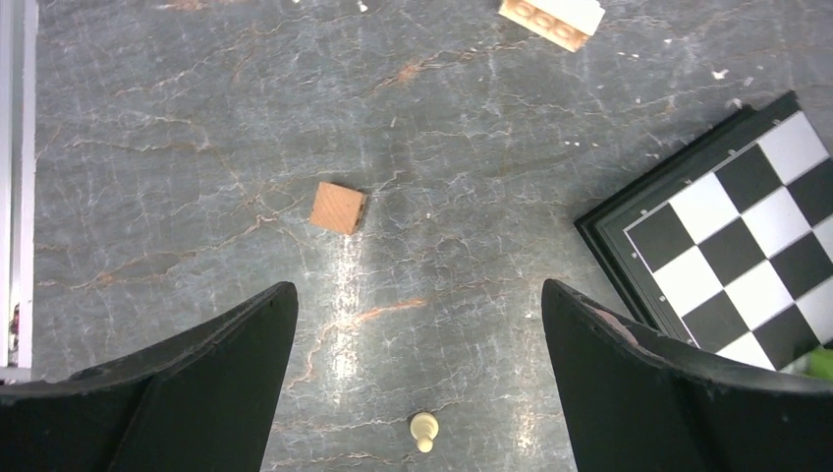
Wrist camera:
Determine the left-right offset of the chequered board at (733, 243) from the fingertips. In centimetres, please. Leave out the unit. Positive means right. 21.1
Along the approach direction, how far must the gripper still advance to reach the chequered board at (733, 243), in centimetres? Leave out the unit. 9.5
